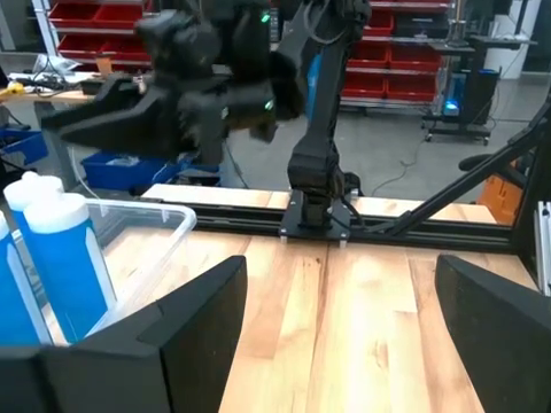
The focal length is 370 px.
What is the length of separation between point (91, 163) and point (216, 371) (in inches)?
117.95

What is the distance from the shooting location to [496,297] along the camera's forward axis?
0.240ft

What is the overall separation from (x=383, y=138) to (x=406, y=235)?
324.4 cm

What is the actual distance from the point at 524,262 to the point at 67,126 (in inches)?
26.61

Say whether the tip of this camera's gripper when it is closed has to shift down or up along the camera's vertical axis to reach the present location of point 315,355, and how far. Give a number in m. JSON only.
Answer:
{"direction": "down", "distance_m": 0.164}

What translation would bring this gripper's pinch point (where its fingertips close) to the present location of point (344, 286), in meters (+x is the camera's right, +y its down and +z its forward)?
(0.087, 0.103, 0.455)

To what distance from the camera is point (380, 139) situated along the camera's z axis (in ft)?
11.993

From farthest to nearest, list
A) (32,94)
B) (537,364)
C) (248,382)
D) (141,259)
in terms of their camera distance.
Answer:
(32,94) > (141,259) > (248,382) > (537,364)

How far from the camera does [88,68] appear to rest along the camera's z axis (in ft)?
8.914

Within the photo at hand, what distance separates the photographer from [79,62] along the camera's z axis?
265.3 centimetres

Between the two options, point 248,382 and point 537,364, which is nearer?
point 537,364

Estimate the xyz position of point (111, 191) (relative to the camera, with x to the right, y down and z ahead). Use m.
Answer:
(-1.150, -0.109, 2.746)

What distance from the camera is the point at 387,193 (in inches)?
103.82

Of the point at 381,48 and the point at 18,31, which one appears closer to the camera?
the point at 381,48

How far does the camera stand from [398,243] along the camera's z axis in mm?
649

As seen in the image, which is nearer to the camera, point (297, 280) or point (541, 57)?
point (297, 280)

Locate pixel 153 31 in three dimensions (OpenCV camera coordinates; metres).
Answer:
(-0.095, -0.138, 0.303)

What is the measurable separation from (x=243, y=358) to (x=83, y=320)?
0.598 ft

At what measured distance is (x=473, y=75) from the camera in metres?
3.323

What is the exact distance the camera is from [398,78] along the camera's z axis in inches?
146.23

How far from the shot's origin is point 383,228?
25.75 inches

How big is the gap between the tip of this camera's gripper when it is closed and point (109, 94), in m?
0.320

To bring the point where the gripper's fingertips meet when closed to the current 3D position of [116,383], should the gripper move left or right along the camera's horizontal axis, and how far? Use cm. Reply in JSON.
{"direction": "left", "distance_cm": 4.0}

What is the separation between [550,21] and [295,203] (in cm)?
471.1

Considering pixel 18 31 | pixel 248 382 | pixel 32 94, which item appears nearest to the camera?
pixel 248 382

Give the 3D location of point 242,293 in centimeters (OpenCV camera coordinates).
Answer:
(-0.9, 2.4, 10.3)

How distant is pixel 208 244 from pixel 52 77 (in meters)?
2.176
